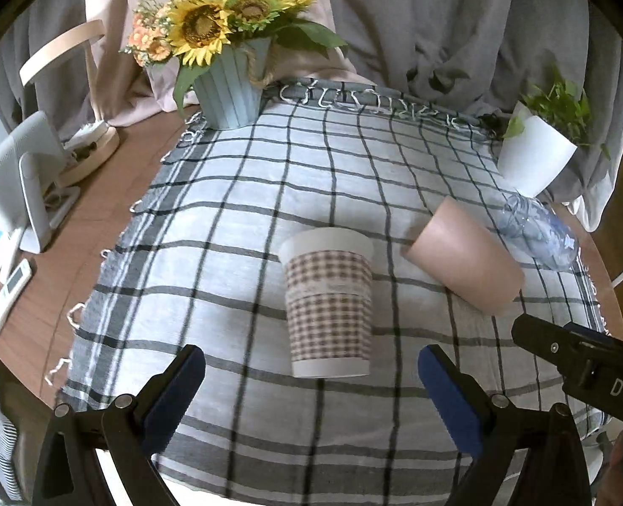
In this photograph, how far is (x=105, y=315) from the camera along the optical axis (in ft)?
0.621

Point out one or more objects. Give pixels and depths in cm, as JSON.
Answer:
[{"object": "plaid cloth", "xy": [230, 240], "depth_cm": 24.7}]

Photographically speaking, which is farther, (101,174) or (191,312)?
(101,174)

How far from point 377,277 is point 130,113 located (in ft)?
2.150

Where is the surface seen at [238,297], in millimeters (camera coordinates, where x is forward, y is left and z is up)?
(212, 62, -37)

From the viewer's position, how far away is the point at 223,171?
0.313 m

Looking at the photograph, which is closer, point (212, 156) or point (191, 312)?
point (191, 312)

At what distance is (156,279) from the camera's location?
21.6 centimetres

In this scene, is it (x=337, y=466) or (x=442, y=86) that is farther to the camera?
(x=442, y=86)

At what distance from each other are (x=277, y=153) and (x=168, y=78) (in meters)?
0.389

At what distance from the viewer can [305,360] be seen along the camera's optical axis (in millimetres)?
150

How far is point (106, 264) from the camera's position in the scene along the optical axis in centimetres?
22.2

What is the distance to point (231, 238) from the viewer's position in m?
0.248

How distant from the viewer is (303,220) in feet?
0.875

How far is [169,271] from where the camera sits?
0.223 m

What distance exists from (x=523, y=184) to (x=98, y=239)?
67.9cm

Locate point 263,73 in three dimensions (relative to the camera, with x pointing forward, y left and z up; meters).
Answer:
(0.336, 0.075, 0.287)

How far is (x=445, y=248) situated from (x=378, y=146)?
0.244 m
